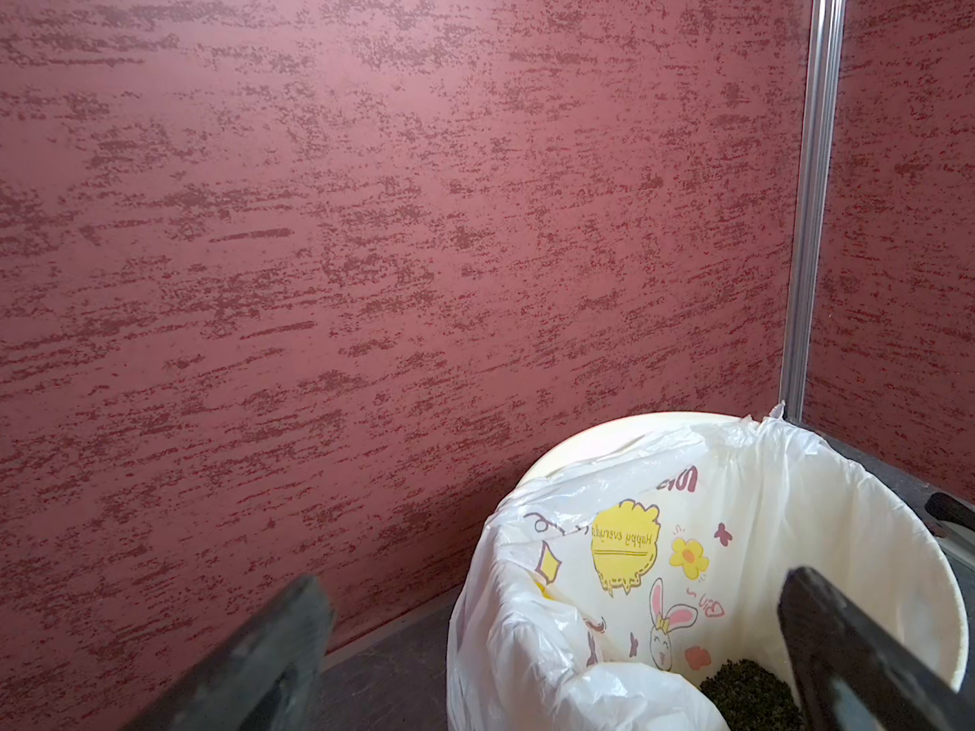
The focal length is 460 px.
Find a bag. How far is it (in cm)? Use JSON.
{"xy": [635, 559], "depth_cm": 39.1}
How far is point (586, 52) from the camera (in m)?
0.54
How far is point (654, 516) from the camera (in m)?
0.41
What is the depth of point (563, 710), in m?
0.20
